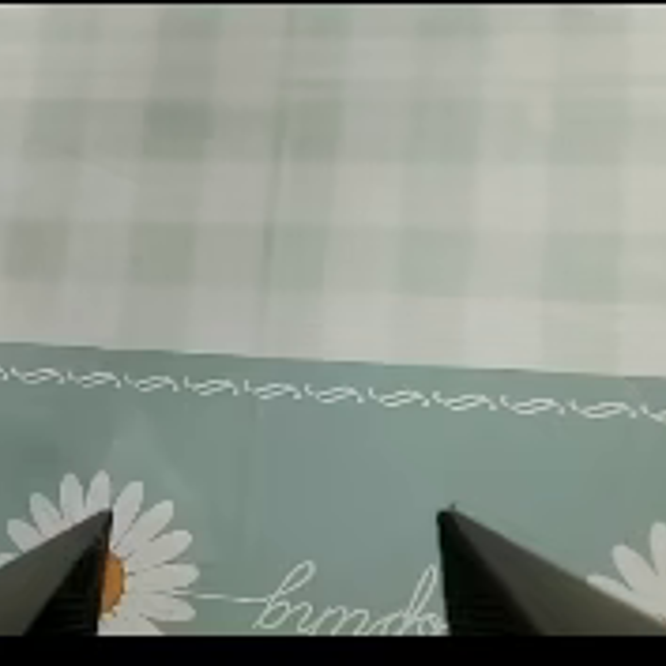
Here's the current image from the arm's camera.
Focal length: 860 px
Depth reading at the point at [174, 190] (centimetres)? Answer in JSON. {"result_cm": 52.6}
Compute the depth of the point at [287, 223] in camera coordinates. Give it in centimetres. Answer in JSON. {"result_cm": 51.3}
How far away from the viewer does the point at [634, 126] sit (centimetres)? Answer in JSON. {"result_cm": 50.6}
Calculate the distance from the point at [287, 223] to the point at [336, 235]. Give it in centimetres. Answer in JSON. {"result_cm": 3.0}
